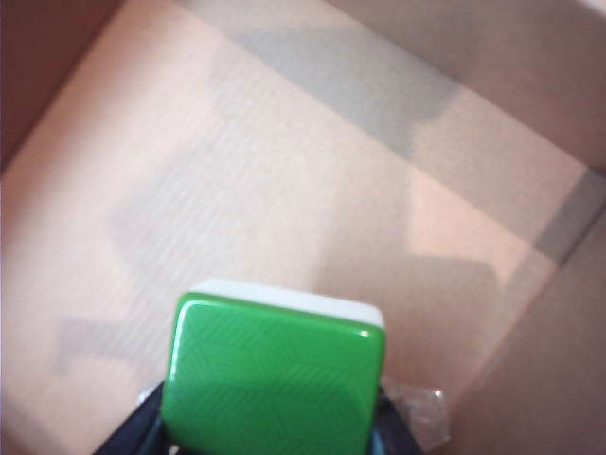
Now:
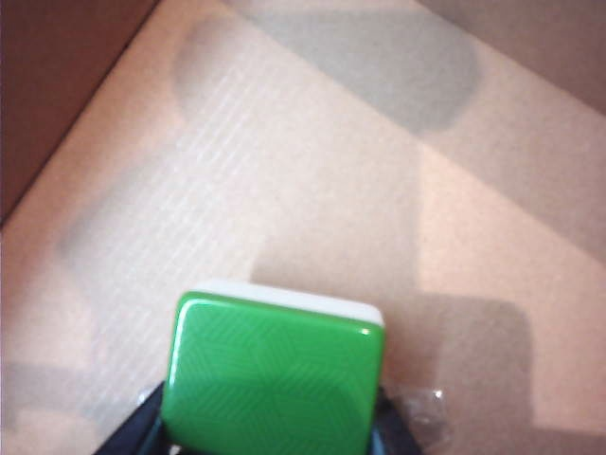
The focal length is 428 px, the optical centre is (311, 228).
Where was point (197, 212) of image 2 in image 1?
[203, 208]
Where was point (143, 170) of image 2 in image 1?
[158, 174]
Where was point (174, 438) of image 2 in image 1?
on the gripper
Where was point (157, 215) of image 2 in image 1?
[171, 212]
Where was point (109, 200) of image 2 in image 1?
[131, 200]
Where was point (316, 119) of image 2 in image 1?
[299, 131]
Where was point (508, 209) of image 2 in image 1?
[453, 200]
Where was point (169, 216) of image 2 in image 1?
[181, 212]
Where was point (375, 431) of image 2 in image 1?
on the gripper
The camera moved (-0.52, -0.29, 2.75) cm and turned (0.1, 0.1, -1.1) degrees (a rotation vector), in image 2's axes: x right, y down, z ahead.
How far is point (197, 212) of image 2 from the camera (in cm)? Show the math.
In image 1: (203, 208)
Lens distortion: small
Without the rotation = (203, 208) rotated by (-0.1, -0.1, 1.1) degrees = (203, 207)
Shift in x = 203 - 197 = 6 px, too small to triangulate
Depth ≈ 12.4 cm
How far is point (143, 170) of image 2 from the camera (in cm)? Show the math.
In image 1: (158, 174)
Lens distortion: small
Without the rotation = (158, 174) rotated by (-0.1, -0.1, 1.1) degrees = (158, 172)
Shift in x = 158 - 143 = 15 px
Pixels from centre = 158 - 311 = -153 px
Depth = (focal length × move right - pixels from centre × move ahead) / shift = (428 × (-0.52) - (-153) × 2.75) / 15 = (-222.56 - (-420.75)) / 15 = 198.19 / 15 = 13.2 cm
